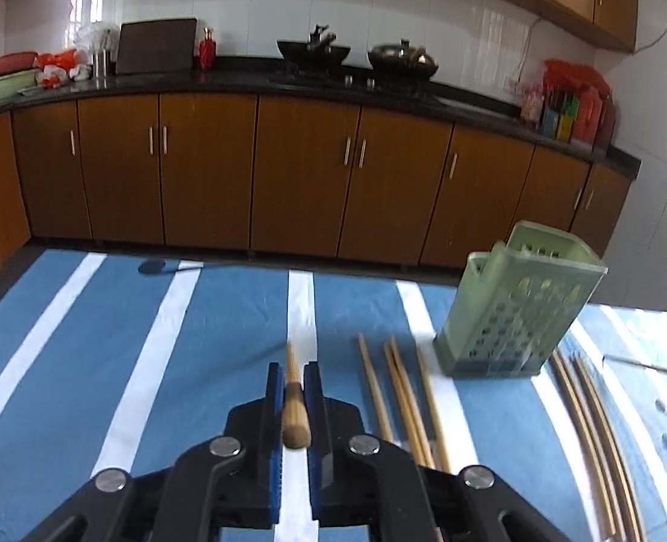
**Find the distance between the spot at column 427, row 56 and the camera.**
Roughly 138.8 centimetres

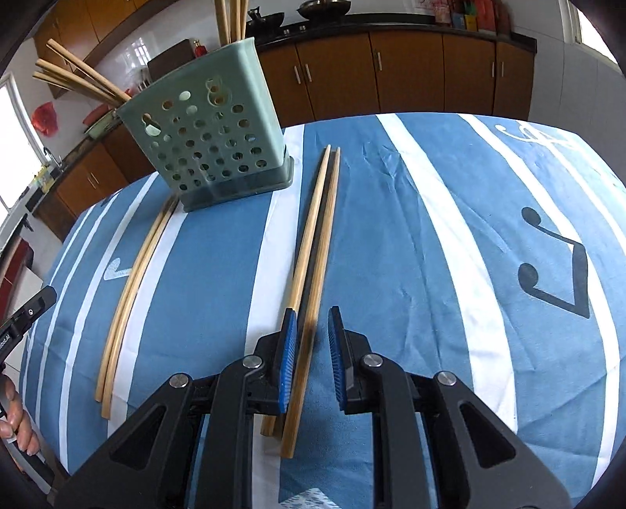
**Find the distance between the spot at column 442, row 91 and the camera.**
Roughly 100.8 centimetres

